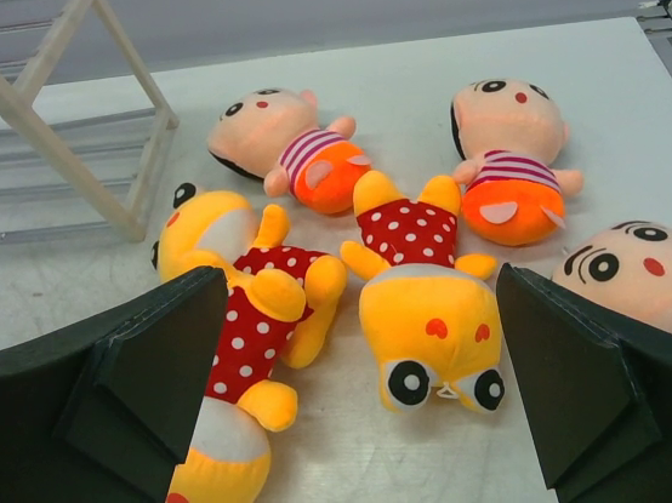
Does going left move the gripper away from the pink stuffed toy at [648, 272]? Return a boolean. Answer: true
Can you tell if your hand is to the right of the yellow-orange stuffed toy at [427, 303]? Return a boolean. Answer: false
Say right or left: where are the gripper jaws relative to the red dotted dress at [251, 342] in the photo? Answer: right
